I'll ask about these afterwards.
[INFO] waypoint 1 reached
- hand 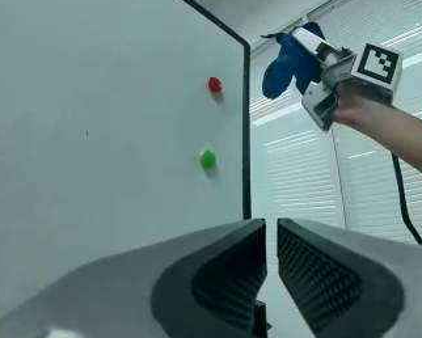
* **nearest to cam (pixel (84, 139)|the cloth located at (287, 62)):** pixel (84, 139)
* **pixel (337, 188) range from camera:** 708 millimetres
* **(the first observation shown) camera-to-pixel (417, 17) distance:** 360 millimetres
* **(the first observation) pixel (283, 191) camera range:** 944 millimetres
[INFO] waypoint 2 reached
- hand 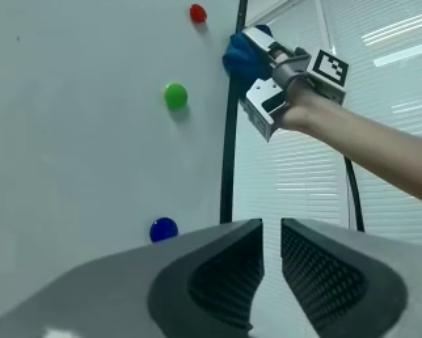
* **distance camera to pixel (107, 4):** 184 millimetres
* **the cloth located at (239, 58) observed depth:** 261 millimetres
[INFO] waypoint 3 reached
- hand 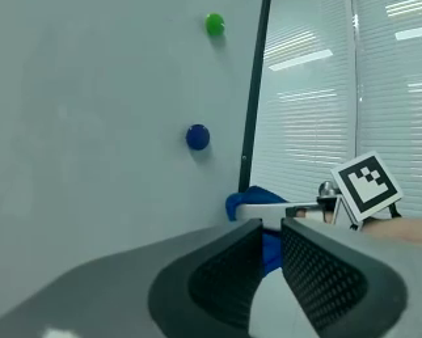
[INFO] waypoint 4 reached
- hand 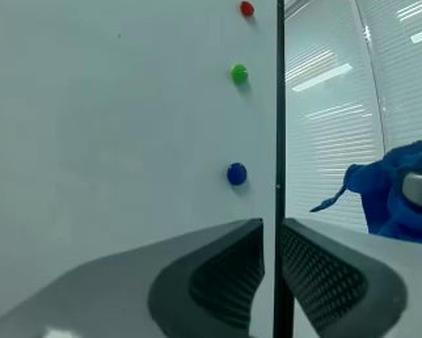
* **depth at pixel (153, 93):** 248 millimetres
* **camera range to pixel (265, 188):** 323 millimetres
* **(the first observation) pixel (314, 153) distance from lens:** 810 millimetres
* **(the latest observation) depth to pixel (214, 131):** 286 millimetres
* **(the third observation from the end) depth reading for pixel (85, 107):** 192 millimetres
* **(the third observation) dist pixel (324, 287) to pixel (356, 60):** 830 millimetres
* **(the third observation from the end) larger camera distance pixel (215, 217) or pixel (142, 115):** pixel (215, 217)
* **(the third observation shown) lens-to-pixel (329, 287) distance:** 67 millimetres
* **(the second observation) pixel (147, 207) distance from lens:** 232 millimetres
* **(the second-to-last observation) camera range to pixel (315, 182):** 753 millimetres
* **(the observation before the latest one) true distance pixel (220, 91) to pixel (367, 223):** 245 millimetres
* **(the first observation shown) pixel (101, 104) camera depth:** 246 millimetres
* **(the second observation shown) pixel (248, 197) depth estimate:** 1028 millimetres
